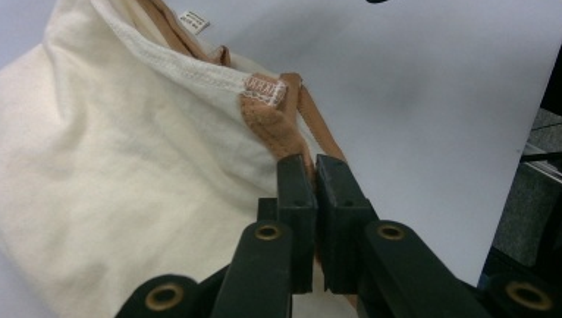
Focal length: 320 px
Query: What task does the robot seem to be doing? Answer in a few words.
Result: Grasping a bag by its brown strap
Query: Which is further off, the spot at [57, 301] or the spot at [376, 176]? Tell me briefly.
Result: The spot at [376, 176] is the more distant one.
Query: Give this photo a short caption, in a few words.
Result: Gripper holding a cream cloth bag's strap
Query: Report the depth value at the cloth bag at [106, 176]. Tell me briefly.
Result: Its depth is about 14.8 cm.
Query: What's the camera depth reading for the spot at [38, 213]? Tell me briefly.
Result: Its depth is about 13.8 cm.
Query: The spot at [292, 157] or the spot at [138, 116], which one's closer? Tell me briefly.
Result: That's the spot at [292, 157].
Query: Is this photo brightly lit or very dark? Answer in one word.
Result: Bright
